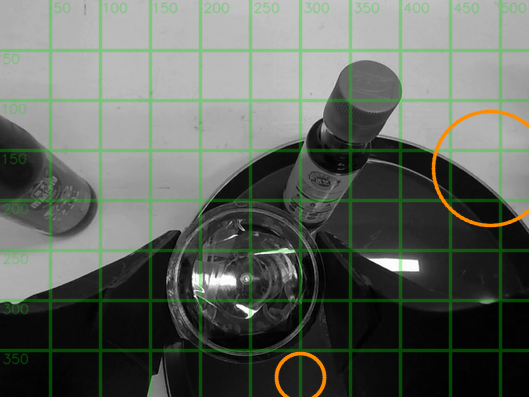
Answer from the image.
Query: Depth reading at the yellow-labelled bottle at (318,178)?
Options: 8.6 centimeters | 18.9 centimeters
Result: 18.9 centimeters
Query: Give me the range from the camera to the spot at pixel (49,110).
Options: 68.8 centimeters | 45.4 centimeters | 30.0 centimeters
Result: 30.0 centimeters
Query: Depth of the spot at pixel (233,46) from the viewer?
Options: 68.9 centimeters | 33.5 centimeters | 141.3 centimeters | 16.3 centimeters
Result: 33.5 centimeters
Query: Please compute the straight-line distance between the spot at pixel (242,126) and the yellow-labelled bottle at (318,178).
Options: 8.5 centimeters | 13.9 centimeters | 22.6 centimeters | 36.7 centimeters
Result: 13.9 centimeters
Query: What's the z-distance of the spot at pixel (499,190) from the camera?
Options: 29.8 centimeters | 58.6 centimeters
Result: 29.8 centimeters
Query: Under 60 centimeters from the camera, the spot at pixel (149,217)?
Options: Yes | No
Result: Yes
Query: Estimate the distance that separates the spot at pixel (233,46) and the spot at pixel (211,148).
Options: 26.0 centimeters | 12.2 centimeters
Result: 12.2 centimeters
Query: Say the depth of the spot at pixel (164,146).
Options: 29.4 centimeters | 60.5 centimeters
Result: 29.4 centimeters
